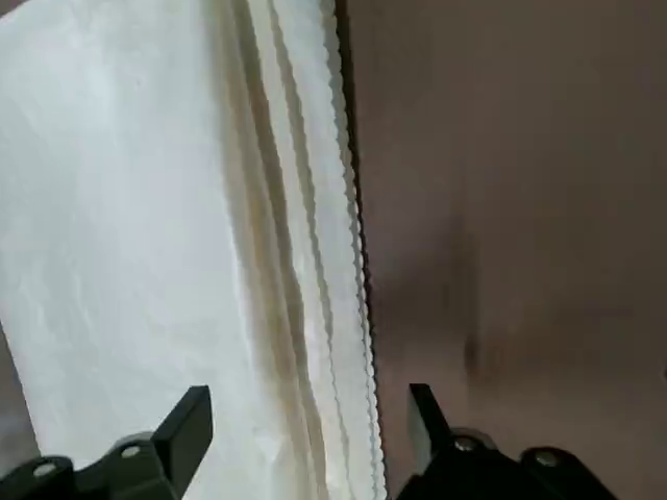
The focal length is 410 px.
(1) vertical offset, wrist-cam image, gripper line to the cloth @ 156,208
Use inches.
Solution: 2.8 inches up.
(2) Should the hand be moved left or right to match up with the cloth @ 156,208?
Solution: Left.
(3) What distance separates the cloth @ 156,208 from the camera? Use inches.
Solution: 8.5 inches.
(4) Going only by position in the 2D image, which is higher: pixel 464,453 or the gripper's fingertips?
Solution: The gripper's fingertips.
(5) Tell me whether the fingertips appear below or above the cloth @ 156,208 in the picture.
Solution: Below.
